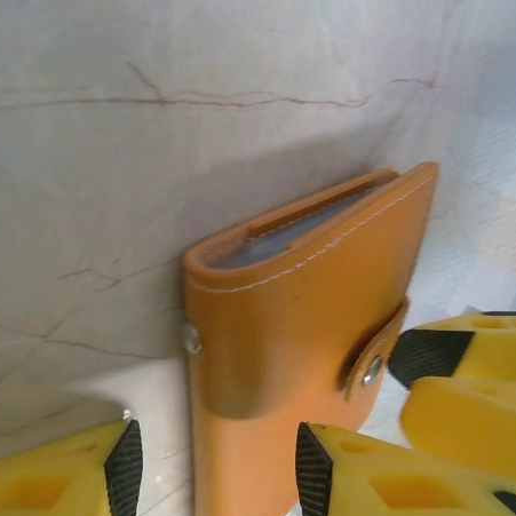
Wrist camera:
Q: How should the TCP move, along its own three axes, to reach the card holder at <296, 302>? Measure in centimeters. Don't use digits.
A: right one centimetre, up three centimetres and forward one centimetre
